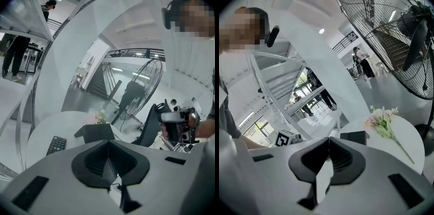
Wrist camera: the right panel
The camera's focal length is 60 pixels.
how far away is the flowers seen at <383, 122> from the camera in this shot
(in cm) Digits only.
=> 22.2
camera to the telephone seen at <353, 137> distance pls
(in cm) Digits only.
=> 23.2
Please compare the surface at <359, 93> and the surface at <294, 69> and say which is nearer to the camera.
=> surface at <359, 93>
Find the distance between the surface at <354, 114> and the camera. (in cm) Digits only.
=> 65.1
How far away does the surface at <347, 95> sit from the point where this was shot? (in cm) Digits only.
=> 57.5
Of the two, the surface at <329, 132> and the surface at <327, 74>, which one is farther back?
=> surface at <329, 132>
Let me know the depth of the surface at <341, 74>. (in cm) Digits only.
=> 51.3
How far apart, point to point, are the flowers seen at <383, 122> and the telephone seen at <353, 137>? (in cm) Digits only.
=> 15.7
